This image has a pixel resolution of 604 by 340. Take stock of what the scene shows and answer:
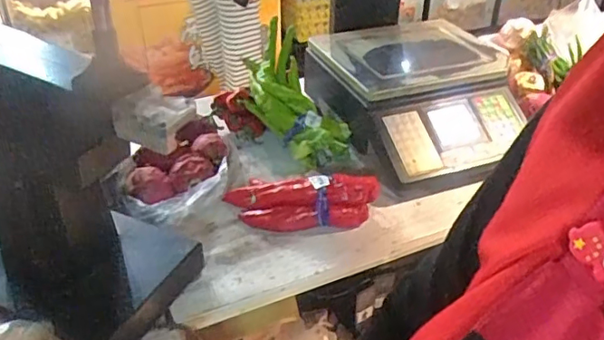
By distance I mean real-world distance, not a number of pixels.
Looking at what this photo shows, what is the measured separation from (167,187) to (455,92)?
53.9 centimetres

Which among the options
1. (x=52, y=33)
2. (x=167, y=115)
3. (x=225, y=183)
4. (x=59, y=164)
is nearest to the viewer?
(x=167, y=115)

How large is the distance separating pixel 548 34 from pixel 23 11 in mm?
2055

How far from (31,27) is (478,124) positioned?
7.105ft

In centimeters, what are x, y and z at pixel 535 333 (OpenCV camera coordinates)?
(9.0, 6.3, 21.1)

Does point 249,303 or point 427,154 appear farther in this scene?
point 427,154

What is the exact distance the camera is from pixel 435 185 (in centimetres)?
95.6

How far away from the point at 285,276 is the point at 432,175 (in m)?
0.318

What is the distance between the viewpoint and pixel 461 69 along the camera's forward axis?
103.4cm

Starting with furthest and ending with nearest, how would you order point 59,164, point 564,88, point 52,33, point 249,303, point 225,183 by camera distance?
point 52,33
point 225,183
point 249,303
point 59,164
point 564,88

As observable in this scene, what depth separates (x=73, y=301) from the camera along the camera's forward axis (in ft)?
2.365

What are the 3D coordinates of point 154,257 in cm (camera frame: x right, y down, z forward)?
(-20.1, 12.0, 75.5)

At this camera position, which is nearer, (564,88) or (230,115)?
(564,88)

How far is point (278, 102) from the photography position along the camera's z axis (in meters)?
1.026

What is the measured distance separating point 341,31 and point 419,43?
0.561 ft

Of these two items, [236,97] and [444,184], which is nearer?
[444,184]

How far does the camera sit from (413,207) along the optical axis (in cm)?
94.9

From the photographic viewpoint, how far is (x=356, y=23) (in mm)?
1234

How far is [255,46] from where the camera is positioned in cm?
239.8

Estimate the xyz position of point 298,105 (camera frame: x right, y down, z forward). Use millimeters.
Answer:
(-7, -120, 1032)

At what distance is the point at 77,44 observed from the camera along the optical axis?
2.598 meters

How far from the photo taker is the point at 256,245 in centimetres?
87.2

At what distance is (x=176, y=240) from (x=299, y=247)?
189mm
